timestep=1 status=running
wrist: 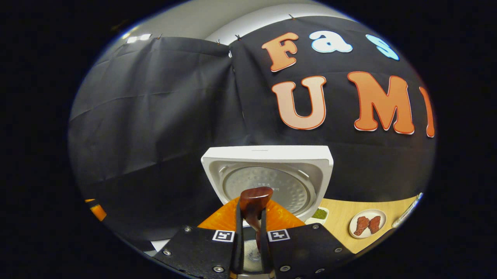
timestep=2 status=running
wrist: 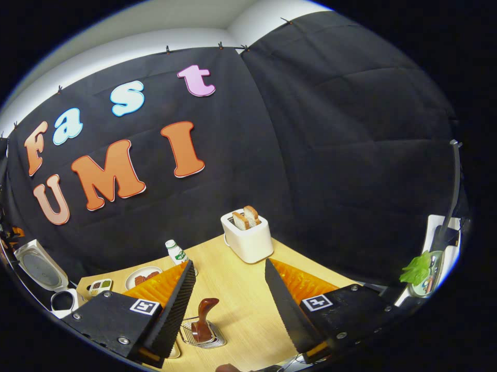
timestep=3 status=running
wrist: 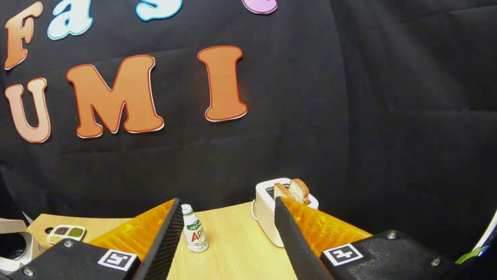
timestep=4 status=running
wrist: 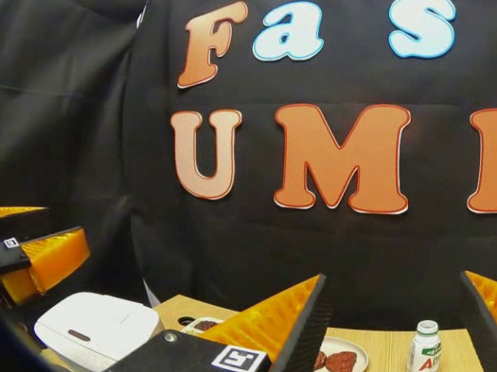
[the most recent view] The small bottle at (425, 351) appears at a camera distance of 401 mm.
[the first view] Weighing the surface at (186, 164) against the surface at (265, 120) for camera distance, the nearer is the surface at (186, 164).
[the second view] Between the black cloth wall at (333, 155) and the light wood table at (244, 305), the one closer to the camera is the light wood table.
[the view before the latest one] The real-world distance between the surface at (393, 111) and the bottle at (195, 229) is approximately 862 mm.
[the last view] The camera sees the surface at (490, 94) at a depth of 578 mm.
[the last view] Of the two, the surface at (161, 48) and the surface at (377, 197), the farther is the surface at (161, 48).
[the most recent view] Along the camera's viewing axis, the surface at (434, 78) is 646 mm out.
